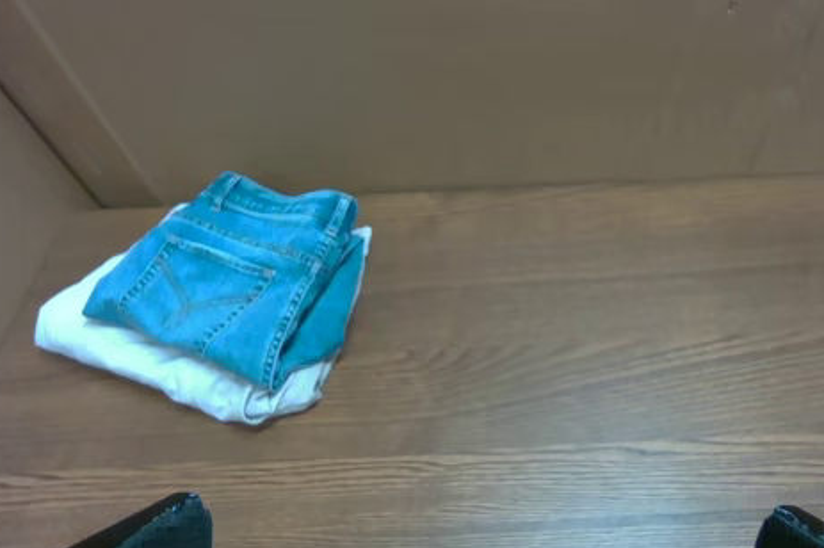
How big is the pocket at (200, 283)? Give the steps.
Real size ≈ 11.4 cm
Endpoints: (157, 339), (224, 253)
Apparent size = √((224 − 157)² + (339 − 253)²) = 109 px
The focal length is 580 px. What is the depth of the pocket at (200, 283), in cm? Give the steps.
Depth = focal length × real size ÷ apparent size = 580 × 11.4 ÷ 109 = 60.7 cm
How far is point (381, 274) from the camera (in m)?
0.70
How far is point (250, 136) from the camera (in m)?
0.70
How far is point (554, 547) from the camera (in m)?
0.52
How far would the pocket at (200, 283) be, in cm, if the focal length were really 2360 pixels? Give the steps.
Depth = focal length × real size ÷ apparent size = 2360 × 11.4 ÷ 109 = 246.8 cm
